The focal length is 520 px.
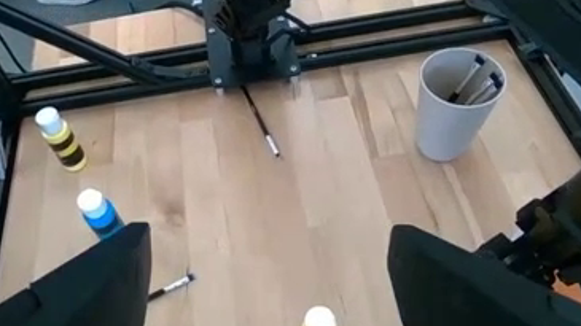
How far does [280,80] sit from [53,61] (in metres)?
0.371

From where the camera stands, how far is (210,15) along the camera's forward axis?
0.784m

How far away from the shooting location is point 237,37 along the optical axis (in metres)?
0.684

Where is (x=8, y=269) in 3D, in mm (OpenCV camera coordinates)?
(-339, 129, 587)

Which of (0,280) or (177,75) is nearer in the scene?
(0,280)

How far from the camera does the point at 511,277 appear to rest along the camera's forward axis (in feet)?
0.275

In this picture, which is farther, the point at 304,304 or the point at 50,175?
the point at 50,175

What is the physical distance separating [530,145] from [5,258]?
25.89 inches

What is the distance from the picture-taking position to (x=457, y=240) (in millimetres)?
600

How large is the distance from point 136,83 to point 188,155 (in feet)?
0.484

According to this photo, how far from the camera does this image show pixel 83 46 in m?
0.645

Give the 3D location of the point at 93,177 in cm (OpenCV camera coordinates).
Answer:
(-26.1, 1.9, 65.8)

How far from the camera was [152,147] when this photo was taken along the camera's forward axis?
68.3cm

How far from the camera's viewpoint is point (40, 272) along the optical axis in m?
0.583

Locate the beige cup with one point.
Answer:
(460,104)

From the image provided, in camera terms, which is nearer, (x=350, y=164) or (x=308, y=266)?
(x=308, y=266)

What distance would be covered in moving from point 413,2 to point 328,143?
302 mm

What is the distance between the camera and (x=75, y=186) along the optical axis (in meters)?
0.650
